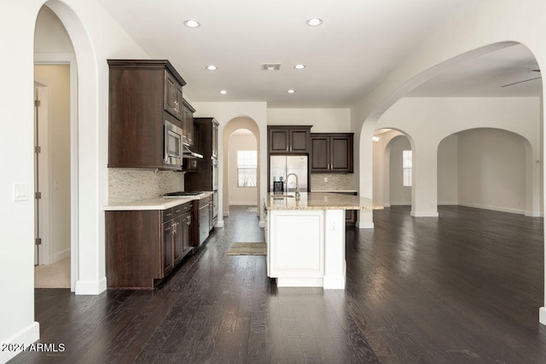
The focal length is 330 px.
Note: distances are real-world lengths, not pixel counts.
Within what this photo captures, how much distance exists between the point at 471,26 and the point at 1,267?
4546mm

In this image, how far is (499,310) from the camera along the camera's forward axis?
2.86 metres

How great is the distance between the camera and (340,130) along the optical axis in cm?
849

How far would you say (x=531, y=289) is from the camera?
337 centimetres

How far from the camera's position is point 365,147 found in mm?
7672

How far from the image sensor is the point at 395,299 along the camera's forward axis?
313 centimetres

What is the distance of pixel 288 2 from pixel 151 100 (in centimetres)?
175

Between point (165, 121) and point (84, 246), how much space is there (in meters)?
1.53

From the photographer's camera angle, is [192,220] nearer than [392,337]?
No

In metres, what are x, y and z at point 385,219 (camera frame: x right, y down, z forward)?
(3.05, 1.02, 8.88)

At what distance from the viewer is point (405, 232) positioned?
6.77 metres

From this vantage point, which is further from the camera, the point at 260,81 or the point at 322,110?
the point at 322,110

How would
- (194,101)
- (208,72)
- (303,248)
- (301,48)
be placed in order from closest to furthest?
(303,248)
(301,48)
(208,72)
(194,101)

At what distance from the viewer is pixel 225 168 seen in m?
10.6

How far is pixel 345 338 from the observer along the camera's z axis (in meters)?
2.37

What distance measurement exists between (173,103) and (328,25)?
205 centimetres

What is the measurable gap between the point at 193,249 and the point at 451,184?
1191cm

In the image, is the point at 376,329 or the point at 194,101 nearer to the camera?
the point at 376,329

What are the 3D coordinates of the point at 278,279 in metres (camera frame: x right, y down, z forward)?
(0.06, 1.04, 3.51)

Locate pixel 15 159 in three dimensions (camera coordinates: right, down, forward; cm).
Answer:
(-169, -15, 215)

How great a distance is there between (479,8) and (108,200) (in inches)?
169

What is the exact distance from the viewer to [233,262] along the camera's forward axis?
445 cm

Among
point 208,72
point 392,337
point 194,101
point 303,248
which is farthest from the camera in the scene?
point 194,101
